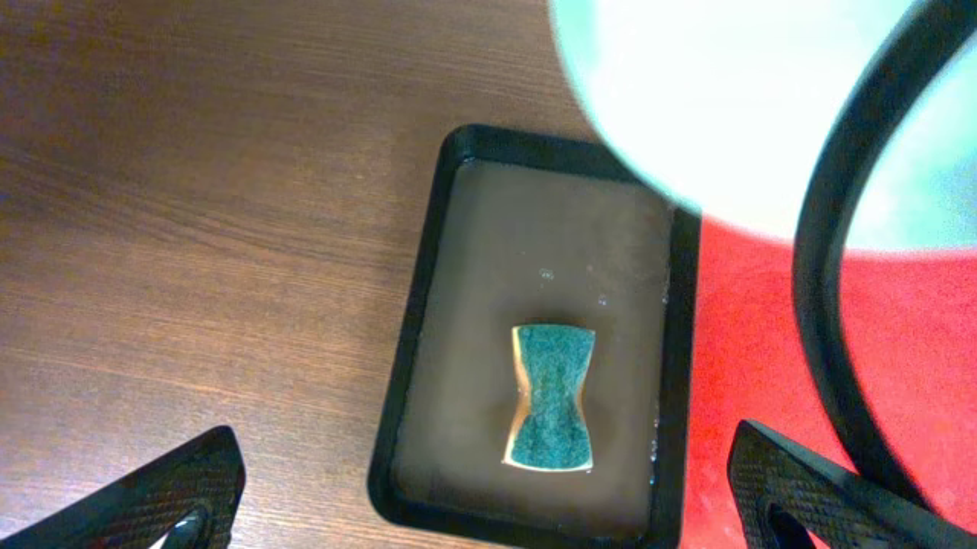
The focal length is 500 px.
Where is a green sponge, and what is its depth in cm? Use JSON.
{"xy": [551, 398], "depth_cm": 31.4}
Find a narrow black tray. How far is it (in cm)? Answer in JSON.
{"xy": [412, 319], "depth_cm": 34.6}
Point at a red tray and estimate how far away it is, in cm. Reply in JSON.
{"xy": [750, 351], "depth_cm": 35.6}
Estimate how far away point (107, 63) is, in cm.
42.7
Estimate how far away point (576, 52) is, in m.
0.197
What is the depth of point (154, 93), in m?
0.419
